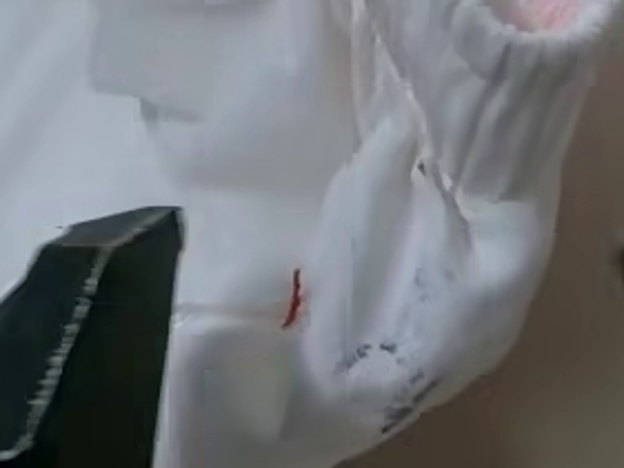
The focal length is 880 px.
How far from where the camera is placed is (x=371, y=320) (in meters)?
0.10

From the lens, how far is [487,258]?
87 mm

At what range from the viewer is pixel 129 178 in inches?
6.54

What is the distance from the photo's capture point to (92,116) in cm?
18.3

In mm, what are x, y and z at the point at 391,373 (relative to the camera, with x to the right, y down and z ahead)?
(9, 15, 94)

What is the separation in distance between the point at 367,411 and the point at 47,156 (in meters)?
0.11

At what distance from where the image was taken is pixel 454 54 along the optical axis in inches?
3.21

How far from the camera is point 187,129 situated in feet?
0.50

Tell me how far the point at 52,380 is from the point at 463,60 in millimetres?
46

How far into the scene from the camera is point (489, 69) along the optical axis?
8.0 centimetres

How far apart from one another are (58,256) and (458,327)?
3.9cm

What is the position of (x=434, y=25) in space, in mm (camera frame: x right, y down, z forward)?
(12, -20, 82)

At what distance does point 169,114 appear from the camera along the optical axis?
158 mm

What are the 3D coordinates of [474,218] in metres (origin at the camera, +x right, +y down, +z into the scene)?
(0.016, -0.002, 0.088)

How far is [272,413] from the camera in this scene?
105mm
